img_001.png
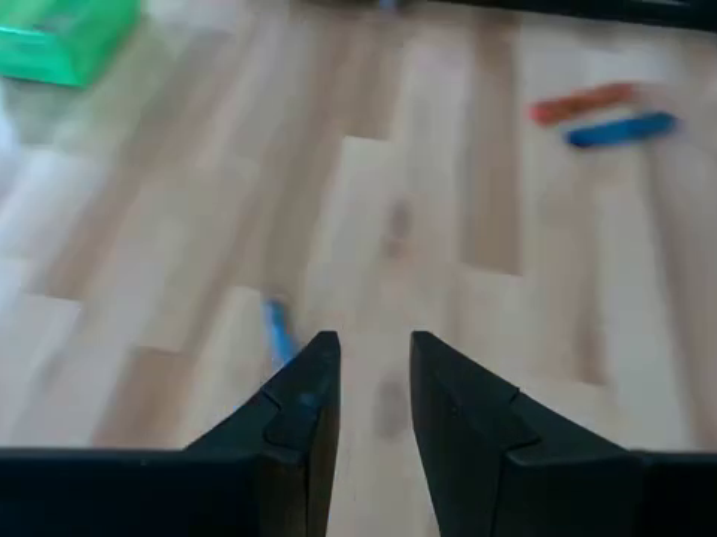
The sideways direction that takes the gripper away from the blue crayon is left.
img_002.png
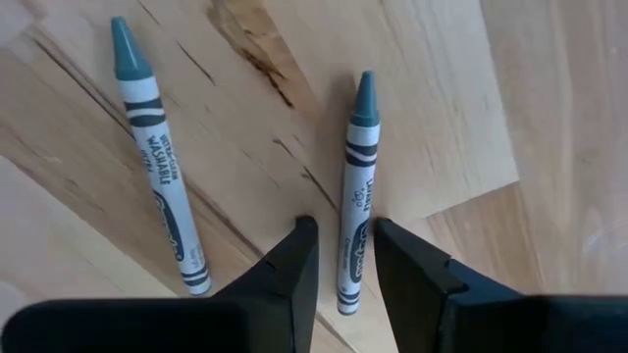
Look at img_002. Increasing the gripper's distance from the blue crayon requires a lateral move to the right.
